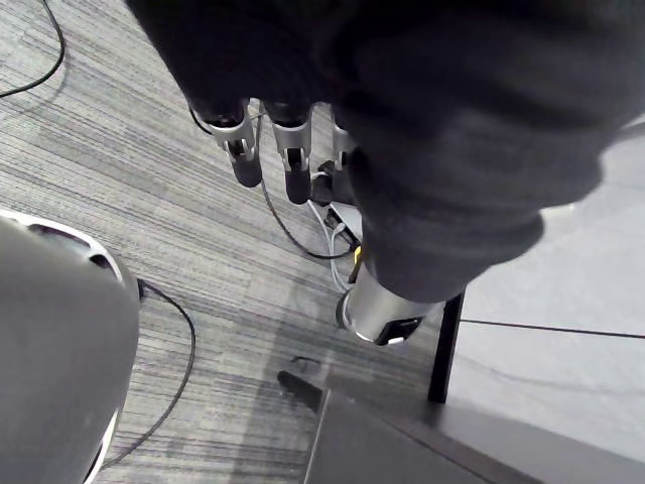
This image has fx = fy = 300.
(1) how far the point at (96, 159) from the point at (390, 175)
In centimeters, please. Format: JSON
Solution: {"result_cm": 68.6}
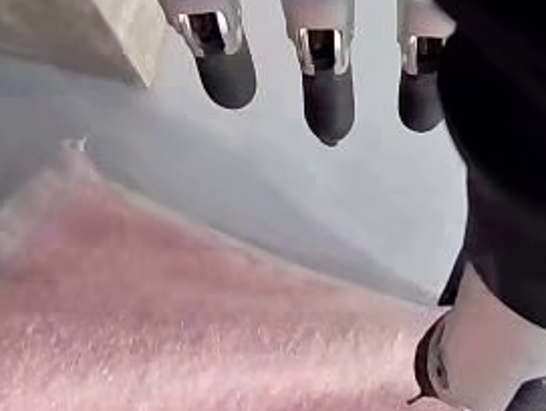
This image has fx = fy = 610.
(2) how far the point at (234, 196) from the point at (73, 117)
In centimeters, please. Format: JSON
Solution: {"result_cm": 9.7}
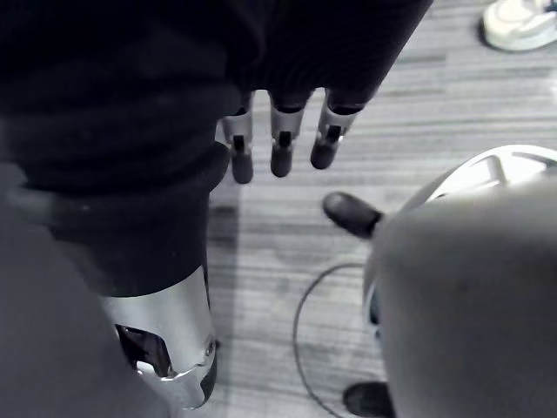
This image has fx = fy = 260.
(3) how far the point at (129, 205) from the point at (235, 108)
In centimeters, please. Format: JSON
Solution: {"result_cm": 3.3}
